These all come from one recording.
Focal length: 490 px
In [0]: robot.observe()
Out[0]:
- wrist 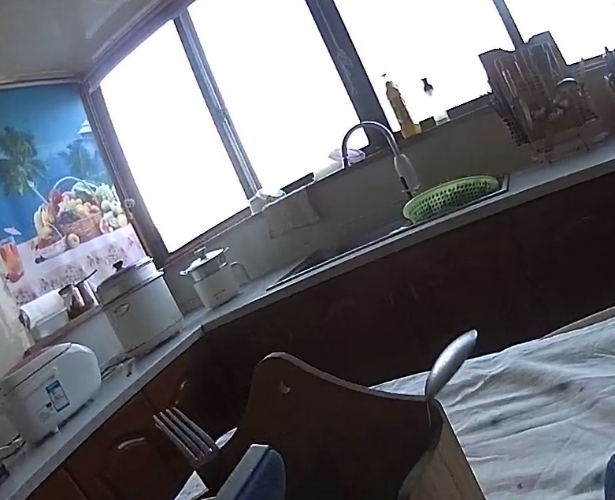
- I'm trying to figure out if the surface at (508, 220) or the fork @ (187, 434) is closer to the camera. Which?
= fork @ (187, 434)
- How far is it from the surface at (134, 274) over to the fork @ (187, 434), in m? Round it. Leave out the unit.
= 1.4
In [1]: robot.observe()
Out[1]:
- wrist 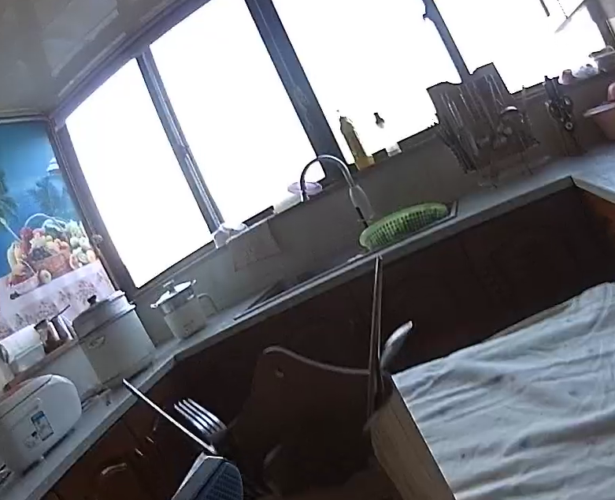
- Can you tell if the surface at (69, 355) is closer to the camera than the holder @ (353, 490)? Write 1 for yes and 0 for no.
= 0
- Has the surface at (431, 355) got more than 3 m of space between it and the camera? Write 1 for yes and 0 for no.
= 0
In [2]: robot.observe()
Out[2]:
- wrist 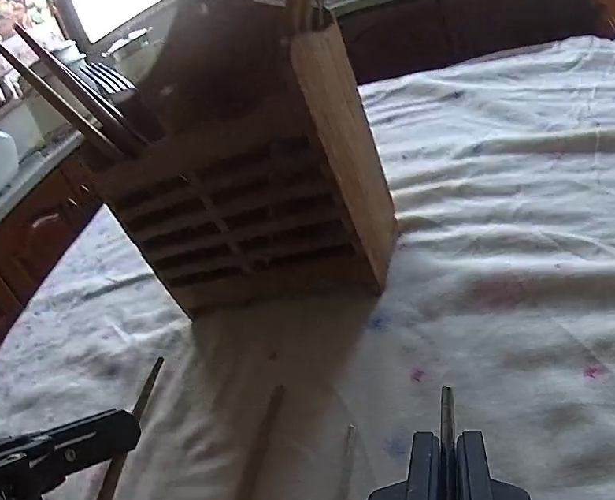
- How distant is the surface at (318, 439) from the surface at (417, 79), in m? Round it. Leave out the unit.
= 0.4
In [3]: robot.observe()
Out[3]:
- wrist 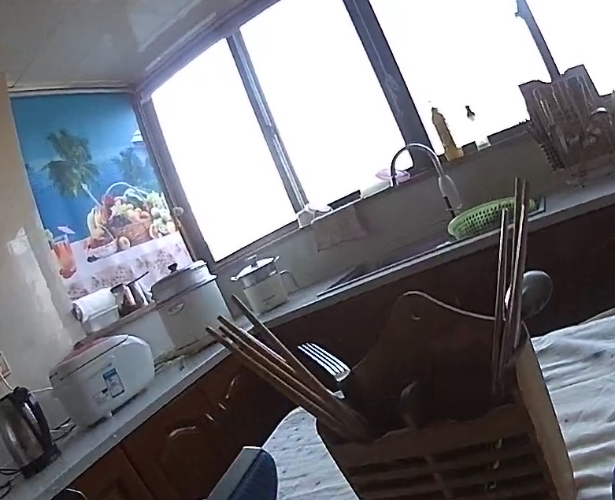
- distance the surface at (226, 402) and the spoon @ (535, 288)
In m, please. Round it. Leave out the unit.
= 1.3
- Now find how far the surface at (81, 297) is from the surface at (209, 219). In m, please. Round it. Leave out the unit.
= 0.9
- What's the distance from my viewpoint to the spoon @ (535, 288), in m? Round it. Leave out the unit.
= 0.3
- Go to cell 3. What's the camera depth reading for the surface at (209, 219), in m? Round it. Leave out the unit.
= 2.6
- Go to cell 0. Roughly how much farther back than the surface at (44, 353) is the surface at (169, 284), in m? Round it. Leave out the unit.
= 1.1
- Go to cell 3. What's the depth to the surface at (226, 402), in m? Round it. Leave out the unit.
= 1.5
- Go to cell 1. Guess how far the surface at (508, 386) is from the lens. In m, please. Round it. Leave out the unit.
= 0.4
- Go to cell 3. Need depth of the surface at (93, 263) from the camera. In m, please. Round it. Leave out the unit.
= 2.0
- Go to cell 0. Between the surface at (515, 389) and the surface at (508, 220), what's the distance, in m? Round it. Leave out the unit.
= 0.8
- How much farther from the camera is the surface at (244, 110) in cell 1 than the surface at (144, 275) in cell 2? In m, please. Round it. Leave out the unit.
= 1.7
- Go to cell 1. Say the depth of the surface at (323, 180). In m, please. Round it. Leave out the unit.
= 1.9
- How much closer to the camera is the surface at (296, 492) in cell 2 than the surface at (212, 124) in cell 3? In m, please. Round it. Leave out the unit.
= 2.3
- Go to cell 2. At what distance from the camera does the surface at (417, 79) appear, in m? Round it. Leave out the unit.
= 0.5
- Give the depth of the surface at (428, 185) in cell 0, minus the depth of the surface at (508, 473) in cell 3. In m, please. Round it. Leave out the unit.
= 1.4
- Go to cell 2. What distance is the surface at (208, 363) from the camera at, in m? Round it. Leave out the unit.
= 0.3
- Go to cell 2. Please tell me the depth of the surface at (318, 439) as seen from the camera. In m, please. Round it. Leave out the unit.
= 0.2
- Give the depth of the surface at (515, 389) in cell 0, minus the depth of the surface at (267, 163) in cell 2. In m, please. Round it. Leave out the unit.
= 0.2
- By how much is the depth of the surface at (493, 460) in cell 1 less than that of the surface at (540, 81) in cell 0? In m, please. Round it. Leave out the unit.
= 0.9
